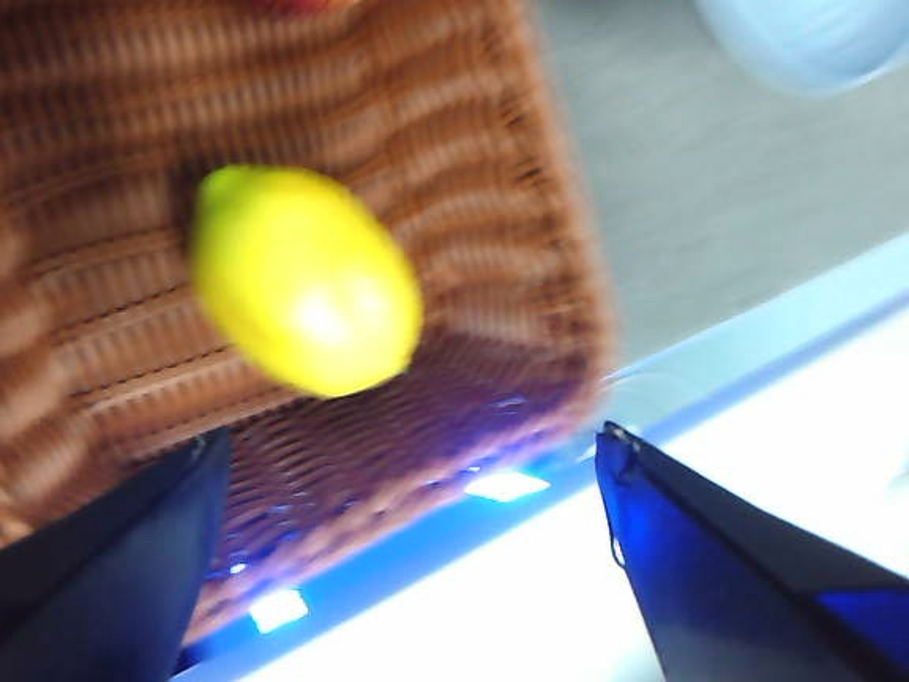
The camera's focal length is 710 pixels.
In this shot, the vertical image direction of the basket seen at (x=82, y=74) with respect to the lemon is up.
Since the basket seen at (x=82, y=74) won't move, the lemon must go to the left in the image to meet it.
